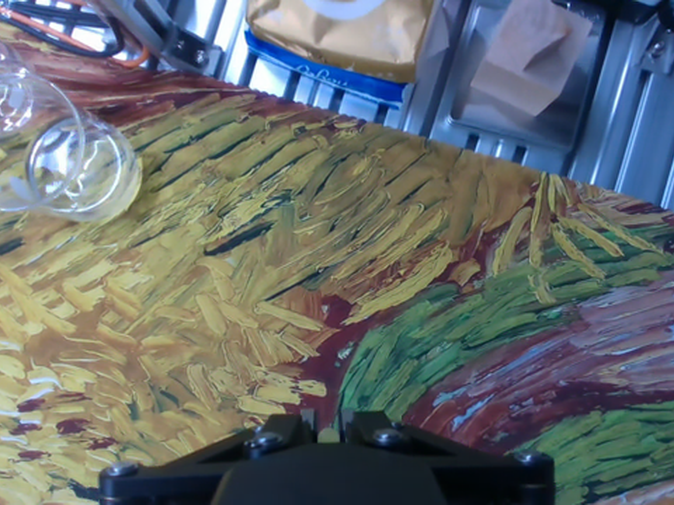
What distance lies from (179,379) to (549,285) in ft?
1.02

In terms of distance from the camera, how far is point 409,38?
446mm

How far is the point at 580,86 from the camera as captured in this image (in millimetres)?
511

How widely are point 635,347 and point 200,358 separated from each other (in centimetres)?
34.9

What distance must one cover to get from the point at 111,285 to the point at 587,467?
1.342 ft

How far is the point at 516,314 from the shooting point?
20.10 inches

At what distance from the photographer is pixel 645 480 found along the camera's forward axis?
1.639 feet

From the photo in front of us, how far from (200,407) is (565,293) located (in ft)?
1.01

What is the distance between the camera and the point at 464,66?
0.52 meters

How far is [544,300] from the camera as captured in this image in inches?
20.08

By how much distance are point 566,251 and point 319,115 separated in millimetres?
230

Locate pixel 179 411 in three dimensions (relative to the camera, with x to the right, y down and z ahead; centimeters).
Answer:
(-12.8, 12.9, 51.8)

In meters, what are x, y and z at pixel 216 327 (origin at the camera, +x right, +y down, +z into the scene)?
(-0.098, 0.061, 0.520)

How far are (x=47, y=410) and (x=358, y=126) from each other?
13.59 inches

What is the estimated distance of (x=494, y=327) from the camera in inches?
20.11

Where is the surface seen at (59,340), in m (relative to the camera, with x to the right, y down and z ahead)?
(-0.228, 0.072, 0.525)

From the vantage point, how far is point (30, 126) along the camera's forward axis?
0.51m

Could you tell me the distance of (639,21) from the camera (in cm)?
51.5
